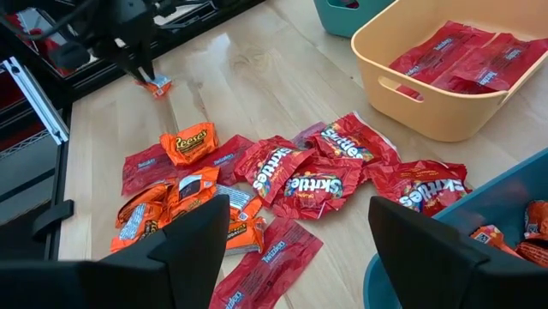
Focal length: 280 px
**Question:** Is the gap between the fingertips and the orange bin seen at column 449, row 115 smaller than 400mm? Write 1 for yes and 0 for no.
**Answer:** 1

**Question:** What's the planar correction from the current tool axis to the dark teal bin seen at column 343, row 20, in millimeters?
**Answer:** Right: 82mm, then up: 96mm.

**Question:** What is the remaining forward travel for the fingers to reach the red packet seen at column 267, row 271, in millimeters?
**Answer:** 98mm.

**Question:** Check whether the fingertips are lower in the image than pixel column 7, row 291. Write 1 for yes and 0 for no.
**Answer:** 0.

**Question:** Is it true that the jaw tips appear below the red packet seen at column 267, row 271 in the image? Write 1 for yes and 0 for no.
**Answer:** 0.

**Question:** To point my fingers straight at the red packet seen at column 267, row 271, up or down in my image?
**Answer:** Down.

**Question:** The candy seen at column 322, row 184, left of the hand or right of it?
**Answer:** Right.

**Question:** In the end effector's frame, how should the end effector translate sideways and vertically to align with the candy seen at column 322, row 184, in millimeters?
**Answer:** Right: 34mm, then down: 62mm.

